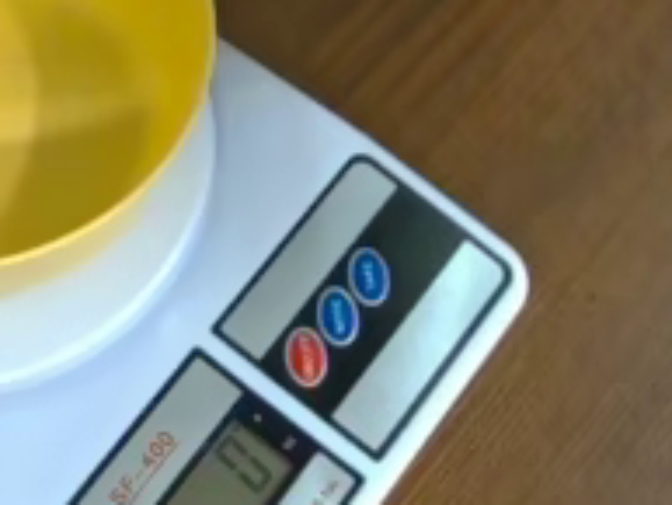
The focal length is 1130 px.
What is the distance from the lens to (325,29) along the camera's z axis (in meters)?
0.364

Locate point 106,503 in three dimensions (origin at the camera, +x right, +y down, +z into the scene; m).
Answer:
(-0.058, 0.063, 0.275)

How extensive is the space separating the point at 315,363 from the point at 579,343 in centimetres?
8.2

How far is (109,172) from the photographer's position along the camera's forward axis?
11.28 inches

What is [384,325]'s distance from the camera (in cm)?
30.8

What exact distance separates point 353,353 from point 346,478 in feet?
0.110

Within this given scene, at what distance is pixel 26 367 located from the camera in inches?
10.74

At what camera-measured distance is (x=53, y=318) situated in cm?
27.6

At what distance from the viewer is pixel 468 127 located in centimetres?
35.6

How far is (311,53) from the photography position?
14.16 inches

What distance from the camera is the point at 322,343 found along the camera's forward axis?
11.91 inches

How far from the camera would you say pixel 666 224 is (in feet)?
1.151

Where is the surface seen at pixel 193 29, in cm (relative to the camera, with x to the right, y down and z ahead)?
(-3.4, -5.2, 26.6)

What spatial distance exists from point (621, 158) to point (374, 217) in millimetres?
88

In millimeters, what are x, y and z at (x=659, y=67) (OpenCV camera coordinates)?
(100, -57, 373)

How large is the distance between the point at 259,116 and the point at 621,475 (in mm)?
141

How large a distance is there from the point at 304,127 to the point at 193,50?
0.063 meters
